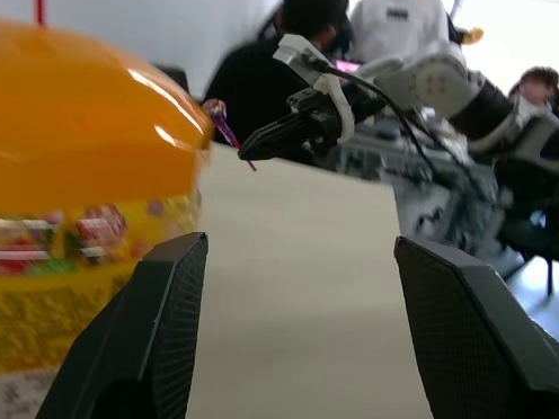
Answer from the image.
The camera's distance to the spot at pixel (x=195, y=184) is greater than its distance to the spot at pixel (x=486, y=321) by 9.2cm.
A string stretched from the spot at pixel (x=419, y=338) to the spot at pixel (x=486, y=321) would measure 2.4cm.
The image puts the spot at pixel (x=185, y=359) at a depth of 7.5cm.
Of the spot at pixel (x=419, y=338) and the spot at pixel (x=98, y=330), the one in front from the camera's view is the spot at pixel (x=98, y=330).
